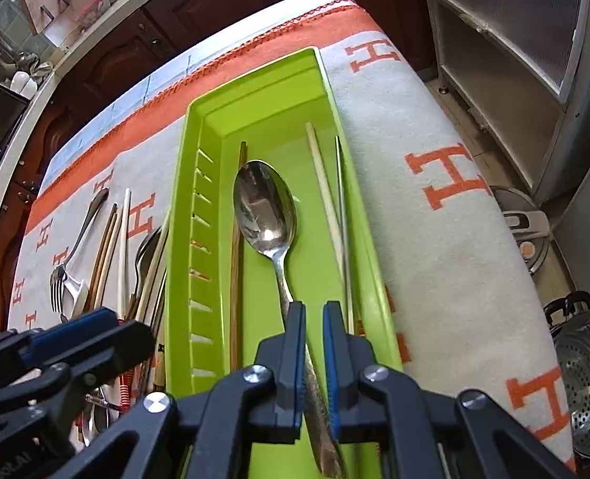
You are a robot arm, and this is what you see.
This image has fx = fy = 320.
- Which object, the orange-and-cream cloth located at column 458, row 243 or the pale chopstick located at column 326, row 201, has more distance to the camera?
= pale chopstick
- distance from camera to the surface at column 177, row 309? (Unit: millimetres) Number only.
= 169
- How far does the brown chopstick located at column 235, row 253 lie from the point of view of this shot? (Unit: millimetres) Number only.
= 212
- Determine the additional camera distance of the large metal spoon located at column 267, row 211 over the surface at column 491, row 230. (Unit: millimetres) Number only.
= 41
